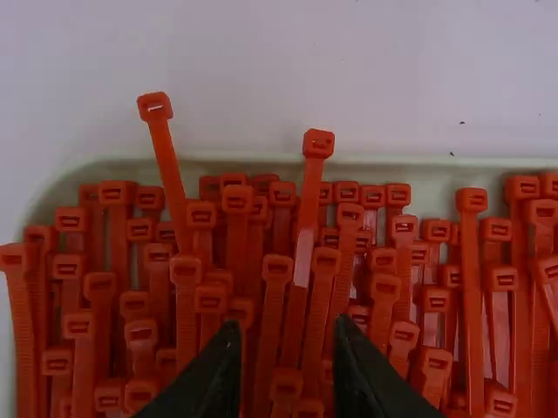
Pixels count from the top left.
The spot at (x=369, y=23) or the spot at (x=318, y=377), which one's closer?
spot at (x=318, y=377)
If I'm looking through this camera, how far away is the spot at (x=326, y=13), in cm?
13.2
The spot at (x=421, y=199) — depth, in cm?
12.3
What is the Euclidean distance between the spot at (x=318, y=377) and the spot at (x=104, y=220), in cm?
8.8
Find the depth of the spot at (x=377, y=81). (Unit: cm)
13.1
